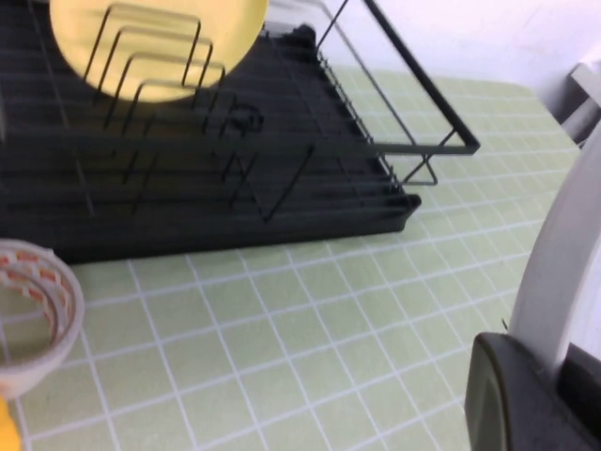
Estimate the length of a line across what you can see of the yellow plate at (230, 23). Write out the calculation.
Physical size ≈ 17.5 cm
Opposite edges: (61, 50), (247, 50)
Apparent size = 247 - 61 = 186 px
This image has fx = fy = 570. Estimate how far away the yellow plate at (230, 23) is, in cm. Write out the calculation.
Distance from the camera = focal length × physical size / apparent size = 570 × 17.5 / 186 = 53.6 cm
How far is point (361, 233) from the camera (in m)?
0.60
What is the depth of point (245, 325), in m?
0.47
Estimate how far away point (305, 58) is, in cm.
77.6
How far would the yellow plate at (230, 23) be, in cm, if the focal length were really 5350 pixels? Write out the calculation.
Distance from the camera = focal length × physical size / apparent size = 5350 × 17.5 / 186 = 503.4 cm
